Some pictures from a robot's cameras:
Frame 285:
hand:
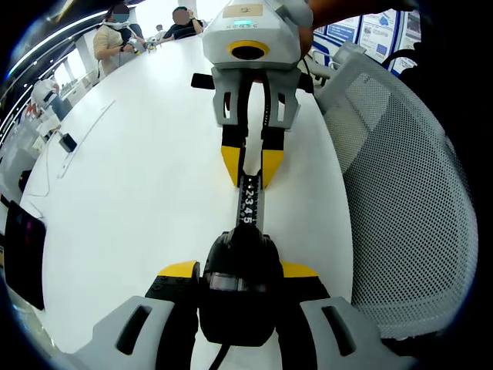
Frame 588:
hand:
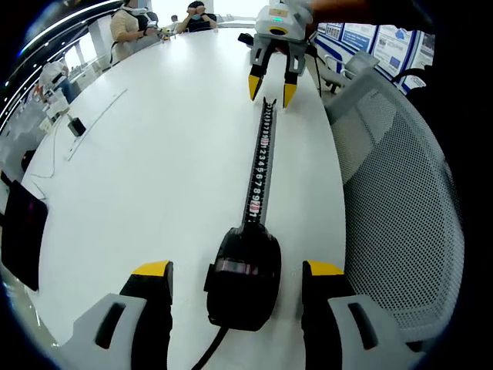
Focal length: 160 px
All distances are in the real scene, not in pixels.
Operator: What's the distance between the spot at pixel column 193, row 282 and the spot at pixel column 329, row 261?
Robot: 16.7 cm.
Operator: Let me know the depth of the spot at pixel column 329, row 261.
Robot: 17.1 cm.
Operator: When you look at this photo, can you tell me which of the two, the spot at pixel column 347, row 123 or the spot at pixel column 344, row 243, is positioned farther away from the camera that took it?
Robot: The spot at pixel column 347, row 123.
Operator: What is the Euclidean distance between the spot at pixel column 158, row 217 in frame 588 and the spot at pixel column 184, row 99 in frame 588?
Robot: 26.5 cm.
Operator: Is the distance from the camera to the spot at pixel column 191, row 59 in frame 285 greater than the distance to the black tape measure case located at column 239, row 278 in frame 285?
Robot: Yes.
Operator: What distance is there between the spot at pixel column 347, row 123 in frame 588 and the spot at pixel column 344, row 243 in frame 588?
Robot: 24.4 cm.
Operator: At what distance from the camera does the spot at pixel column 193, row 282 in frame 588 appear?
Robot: 15.6 cm.
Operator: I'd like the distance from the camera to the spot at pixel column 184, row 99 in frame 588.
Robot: 31.1 cm.
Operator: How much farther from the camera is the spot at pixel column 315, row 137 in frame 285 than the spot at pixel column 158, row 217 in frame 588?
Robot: 5.3 cm.
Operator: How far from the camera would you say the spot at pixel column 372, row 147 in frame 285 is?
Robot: 19.4 cm.
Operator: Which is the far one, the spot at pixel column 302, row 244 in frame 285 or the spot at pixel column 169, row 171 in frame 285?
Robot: The spot at pixel column 169, row 171 in frame 285.
